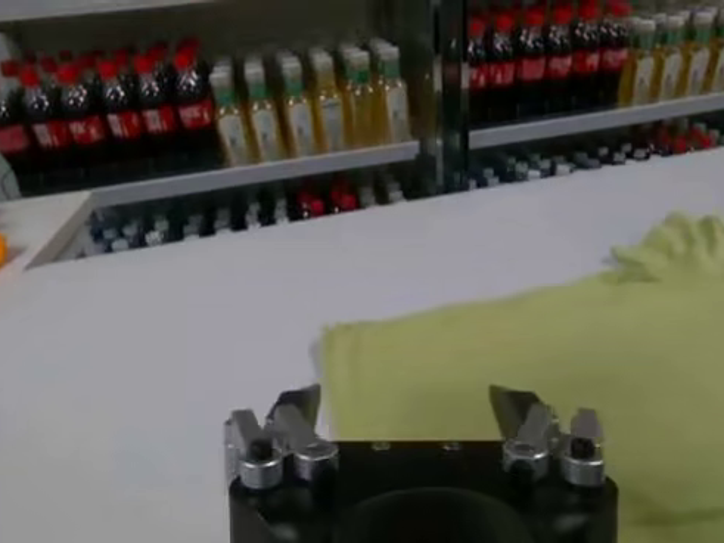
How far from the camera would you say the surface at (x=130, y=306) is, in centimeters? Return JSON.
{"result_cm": 48.6}

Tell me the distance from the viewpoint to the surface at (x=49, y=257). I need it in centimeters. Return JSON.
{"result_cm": 64.8}

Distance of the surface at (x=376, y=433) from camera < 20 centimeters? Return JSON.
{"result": false}

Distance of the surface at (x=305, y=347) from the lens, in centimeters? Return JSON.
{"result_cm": 40.1}

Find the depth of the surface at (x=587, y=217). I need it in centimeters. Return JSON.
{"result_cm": 55.1}

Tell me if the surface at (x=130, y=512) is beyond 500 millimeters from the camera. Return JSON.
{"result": false}

